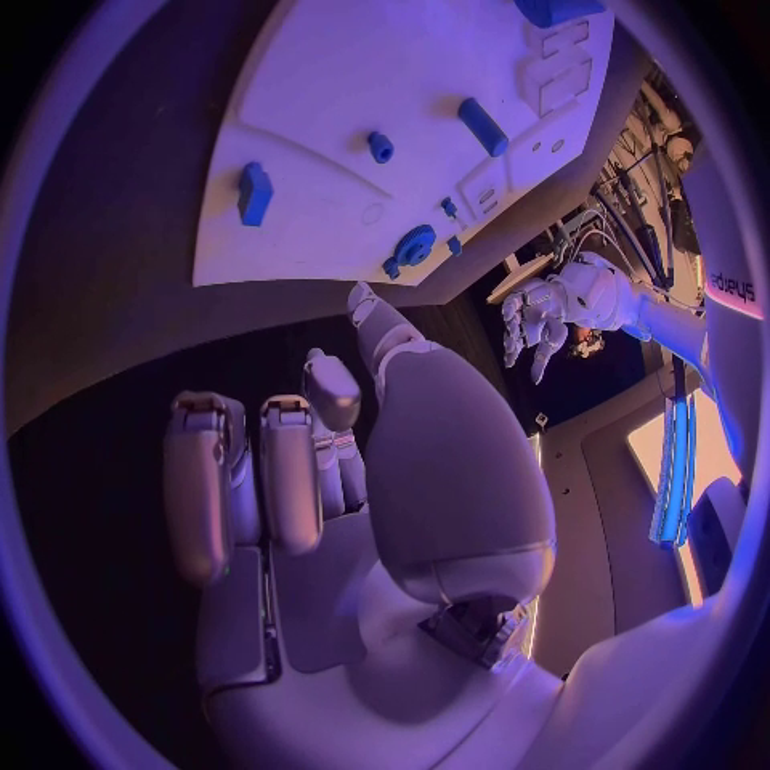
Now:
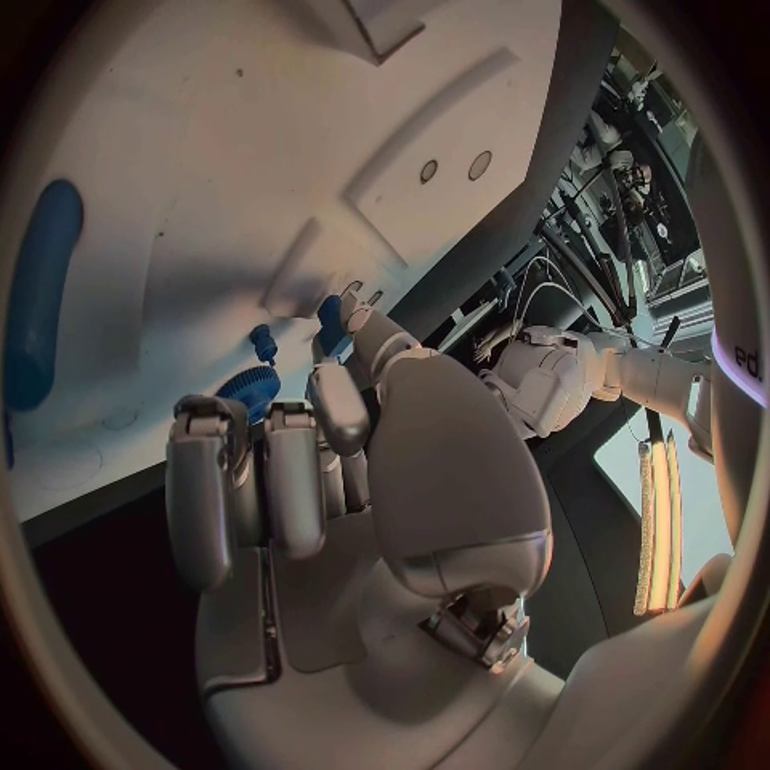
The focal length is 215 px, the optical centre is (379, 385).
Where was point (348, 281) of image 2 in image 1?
[489, 190]
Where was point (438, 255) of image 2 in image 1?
[524, 192]
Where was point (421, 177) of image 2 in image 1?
[532, 149]
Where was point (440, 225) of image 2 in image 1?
[531, 173]
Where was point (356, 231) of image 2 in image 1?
[501, 166]
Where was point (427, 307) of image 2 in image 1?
[506, 232]
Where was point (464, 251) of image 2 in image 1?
[538, 194]
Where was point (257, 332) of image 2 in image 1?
[447, 200]
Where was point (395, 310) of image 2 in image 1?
[491, 224]
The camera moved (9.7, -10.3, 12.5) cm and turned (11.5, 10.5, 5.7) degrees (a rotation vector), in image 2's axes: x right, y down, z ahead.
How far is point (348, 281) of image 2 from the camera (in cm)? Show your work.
Match in image 1: (489, 190)
Lens distortion: too large to triangulate
Estimated depth ≈ 13.9 cm
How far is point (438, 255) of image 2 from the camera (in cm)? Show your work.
Match in image 1: (524, 192)
Lens distortion: too large to triangulate
Estimated depth ≈ 21.3 cm
